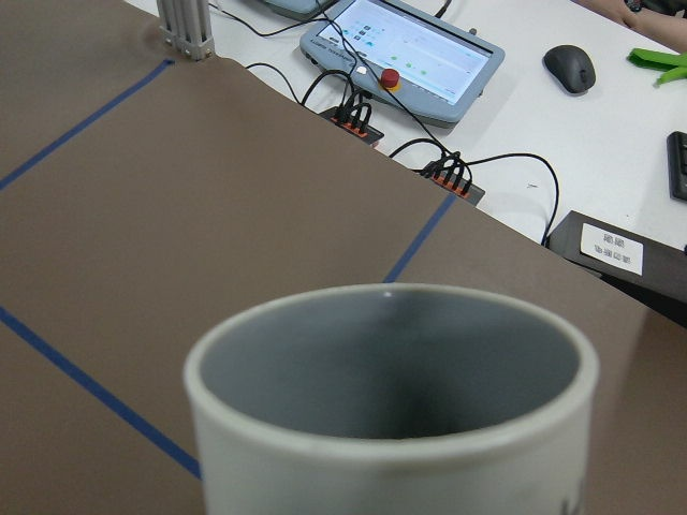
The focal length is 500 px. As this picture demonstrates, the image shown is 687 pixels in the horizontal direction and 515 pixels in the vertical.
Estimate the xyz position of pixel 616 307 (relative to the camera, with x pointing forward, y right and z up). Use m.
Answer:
(0.543, 0.297, -0.056)

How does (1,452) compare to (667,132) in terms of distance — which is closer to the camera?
(1,452)

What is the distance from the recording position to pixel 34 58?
0.625 m

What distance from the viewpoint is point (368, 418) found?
14.5 centimetres

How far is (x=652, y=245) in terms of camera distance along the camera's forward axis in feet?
2.087

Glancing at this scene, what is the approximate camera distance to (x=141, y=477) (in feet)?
1.334

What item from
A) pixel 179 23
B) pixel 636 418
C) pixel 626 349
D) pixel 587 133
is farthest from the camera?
pixel 587 133

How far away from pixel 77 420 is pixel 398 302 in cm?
39.3

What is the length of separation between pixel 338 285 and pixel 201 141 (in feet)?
0.809

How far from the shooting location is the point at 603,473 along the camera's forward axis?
0.452 metres

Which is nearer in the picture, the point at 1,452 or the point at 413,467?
the point at 413,467

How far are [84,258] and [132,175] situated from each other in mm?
111

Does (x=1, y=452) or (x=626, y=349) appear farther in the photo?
(x=626, y=349)

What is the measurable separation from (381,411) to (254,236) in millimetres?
410

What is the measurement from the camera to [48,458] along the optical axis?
406mm

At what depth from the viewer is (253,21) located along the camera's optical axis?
0.863 m

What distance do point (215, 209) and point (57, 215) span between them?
16.1cm

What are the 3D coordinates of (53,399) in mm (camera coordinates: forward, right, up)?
(429, -253, -125)

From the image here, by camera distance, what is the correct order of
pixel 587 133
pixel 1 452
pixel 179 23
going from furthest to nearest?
pixel 587 133, pixel 179 23, pixel 1 452

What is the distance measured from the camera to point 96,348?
1.495ft

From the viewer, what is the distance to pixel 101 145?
1.872 feet

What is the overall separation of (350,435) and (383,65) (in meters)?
0.757

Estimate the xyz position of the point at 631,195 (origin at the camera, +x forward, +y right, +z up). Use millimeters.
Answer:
(768, 444, 93)
